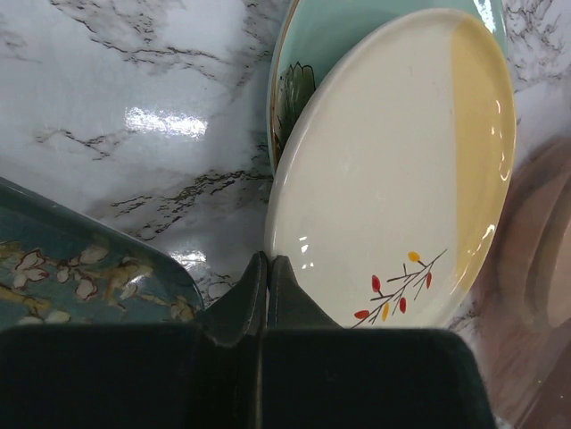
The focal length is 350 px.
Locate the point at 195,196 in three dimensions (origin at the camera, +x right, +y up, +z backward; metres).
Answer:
(-0.042, 0.010, -0.158)

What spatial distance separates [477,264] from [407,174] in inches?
4.51

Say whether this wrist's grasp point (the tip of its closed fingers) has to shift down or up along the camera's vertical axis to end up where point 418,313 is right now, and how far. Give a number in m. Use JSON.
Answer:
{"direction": "down", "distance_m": 0.046}

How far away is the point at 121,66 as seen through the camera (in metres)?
0.13

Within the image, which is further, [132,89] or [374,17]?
[374,17]

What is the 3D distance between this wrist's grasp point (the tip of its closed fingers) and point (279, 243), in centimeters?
0.9

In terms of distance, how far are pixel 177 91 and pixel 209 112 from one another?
0.02 meters

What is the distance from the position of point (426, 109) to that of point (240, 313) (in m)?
0.16

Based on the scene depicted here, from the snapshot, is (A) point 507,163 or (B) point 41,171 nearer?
(B) point 41,171

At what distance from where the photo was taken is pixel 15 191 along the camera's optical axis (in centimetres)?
11.1

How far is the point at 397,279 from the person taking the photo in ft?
0.69

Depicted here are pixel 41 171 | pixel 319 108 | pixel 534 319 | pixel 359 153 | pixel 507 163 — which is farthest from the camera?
pixel 534 319

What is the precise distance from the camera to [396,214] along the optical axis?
0.20m

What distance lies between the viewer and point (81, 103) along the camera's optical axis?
0.12 metres

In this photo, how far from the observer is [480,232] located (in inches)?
9.96

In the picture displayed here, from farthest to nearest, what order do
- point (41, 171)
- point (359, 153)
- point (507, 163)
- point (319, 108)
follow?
point (507, 163) > point (359, 153) > point (319, 108) > point (41, 171)

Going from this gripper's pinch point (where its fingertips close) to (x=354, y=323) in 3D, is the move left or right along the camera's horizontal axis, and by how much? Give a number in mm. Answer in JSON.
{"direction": "right", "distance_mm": 44}

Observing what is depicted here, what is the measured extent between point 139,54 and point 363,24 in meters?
0.11

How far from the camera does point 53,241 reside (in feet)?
0.41

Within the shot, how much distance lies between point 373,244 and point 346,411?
0.17m

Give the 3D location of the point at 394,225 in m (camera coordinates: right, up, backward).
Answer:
(0.060, -0.004, -0.197)

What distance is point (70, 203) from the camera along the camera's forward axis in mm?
130

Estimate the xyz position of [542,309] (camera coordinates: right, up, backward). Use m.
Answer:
(0.253, -0.090, -0.342)

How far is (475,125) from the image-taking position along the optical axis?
216 mm

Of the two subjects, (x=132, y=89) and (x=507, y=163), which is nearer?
(x=132, y=89)

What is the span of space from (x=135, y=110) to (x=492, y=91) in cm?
20.4

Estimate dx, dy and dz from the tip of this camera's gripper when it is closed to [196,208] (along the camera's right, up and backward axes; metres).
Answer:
(-0.035, 0.023, -0.011)
